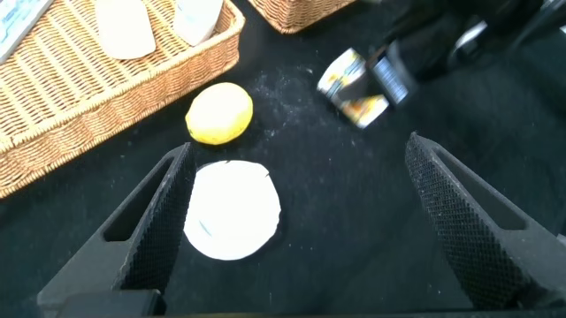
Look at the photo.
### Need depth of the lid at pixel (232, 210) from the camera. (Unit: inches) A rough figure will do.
12

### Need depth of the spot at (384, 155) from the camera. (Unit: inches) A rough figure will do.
15

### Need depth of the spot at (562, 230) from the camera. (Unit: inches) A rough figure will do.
16

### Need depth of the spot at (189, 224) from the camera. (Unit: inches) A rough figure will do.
12

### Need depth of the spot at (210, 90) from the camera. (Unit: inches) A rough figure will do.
13

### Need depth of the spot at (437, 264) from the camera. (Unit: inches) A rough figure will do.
13

